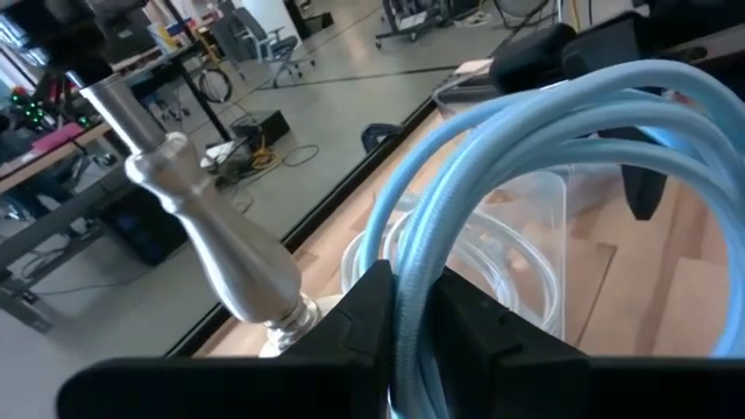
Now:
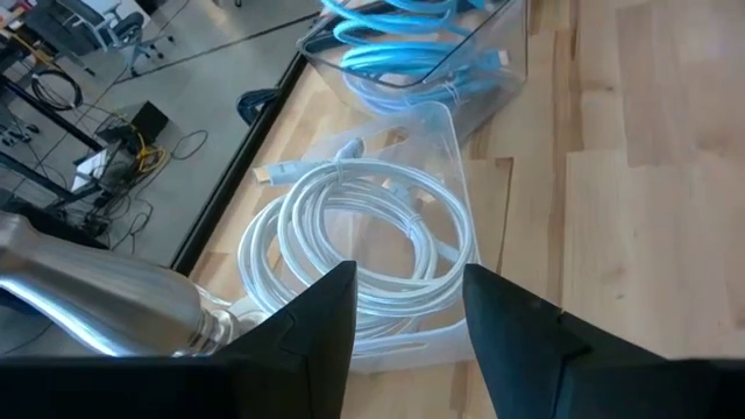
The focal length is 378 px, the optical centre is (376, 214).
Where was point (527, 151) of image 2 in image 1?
[634, 245]
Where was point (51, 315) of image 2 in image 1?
[201, 257]
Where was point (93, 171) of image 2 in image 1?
[218, 157]
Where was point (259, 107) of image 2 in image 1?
[380, 139]
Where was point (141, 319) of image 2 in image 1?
[256, 283]
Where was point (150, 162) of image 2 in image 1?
[263, 161]
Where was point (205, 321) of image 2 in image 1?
[297, 305]
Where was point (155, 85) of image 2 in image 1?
[288, 98]
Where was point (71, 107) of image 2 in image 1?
[220, 101]
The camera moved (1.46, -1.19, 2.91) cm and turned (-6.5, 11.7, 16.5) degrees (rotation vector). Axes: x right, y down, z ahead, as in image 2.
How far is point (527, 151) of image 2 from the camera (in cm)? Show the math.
Match in image 1: (634, 245)
Lens distortion: small
Without the rotation = (634, 245) rotated by (6.5, -11.7, -16.5) degrees = (528, 145)
Disparity in y = 145 − 151 = -6 px, too small to triangulate
Estimated depth ≈ 34.5 cm
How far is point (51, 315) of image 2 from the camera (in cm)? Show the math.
Match in image 1: (201, 257)
Lens distortion: small
Without the rotation = (201, 257) rotated by (6.5, -11.7, -16.5) degrees = (117, 282)
Disparity in x = 117 − 51 = 66 px
Pixels from centre = 117 − 376 = -259 px
Depth = (focal length × move right − pixels from centre × move ahead) ÷ disparity = (378 × 1.46 − (-259) × 2.91) ÷ 66 = (551.88 − (-753.69)) ÷ 66 = 1305.57 ÷ 66 = 19.8 cm
